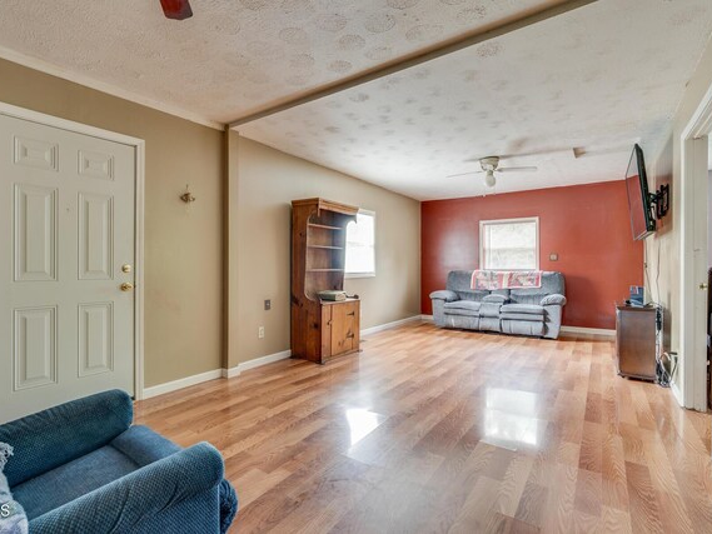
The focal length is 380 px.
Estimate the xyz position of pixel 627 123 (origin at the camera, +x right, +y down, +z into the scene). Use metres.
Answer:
(2.54, -1.35, 3.62)

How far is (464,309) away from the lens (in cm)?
631

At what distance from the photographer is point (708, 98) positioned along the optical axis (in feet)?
7.37

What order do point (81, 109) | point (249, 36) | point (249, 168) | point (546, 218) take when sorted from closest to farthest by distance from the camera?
point (249, 36) < point (81, 109) < point (249, 168) < point (546, 218)

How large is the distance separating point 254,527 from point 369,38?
2639mm

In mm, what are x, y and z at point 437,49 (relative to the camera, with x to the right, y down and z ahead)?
(519, -1394, 2438)

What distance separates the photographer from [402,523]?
1.63 meters

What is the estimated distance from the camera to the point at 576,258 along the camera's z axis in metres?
6.22

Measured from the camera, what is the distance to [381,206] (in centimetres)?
637

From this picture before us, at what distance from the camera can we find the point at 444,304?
6.54 m

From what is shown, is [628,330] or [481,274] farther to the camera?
[481,274]

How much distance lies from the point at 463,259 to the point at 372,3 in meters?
5.71

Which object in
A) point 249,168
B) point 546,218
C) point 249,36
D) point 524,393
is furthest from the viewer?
point 546,218

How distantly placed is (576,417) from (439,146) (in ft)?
9.57

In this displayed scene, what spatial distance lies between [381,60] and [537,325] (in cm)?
462

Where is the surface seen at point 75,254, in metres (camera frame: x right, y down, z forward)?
(-2.04, -0.09, 2.69)

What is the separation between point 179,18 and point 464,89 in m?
2.04

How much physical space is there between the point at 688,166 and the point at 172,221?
13.5 ft

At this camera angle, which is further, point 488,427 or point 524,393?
point 524,393

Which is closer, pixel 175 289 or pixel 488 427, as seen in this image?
pixel 488 427

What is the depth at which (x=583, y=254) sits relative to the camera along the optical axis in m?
6.16

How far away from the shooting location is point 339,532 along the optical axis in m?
1.57

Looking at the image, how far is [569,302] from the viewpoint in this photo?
625cm
